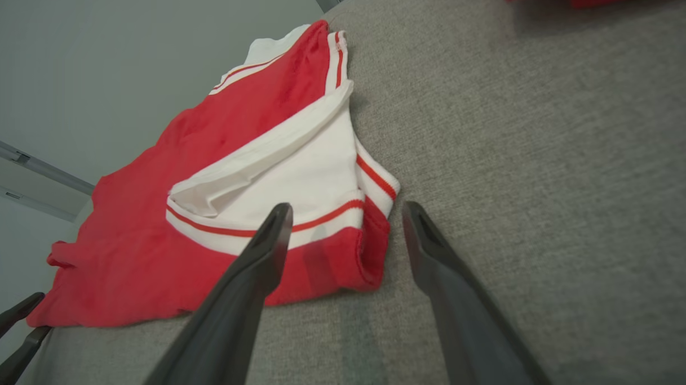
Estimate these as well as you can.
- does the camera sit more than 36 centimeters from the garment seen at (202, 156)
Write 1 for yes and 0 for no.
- 0
